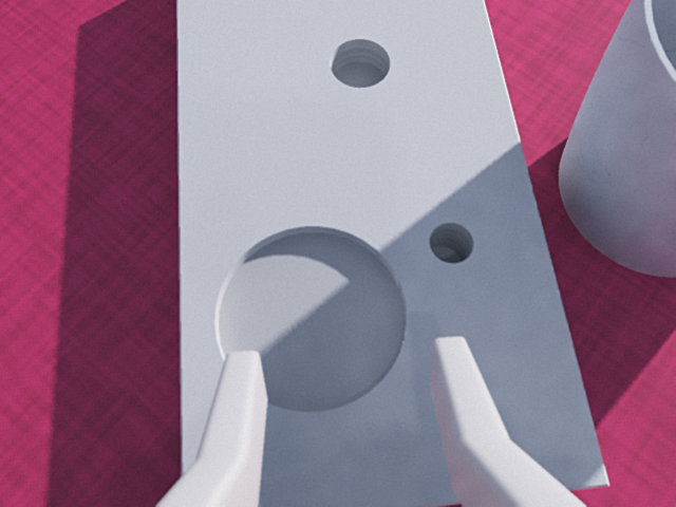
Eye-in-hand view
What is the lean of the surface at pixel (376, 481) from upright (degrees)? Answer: About 90°.
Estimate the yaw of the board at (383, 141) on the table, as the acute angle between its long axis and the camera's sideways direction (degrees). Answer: About 84°.
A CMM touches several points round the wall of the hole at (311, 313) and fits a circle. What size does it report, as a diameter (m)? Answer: About 0.043 m.
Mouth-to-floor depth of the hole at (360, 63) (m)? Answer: About 0.009 m.
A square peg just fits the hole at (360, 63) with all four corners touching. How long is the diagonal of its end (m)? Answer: About 0.016 m.
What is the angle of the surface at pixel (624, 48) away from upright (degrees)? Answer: About 2°.
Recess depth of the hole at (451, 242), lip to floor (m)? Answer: About 0.015 m.
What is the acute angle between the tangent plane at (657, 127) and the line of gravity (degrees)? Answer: About 3°.
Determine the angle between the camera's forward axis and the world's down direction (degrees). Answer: About 22°.
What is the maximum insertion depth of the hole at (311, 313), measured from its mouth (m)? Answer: About 0.004 m.
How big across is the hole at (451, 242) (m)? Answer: About 0.010 m.
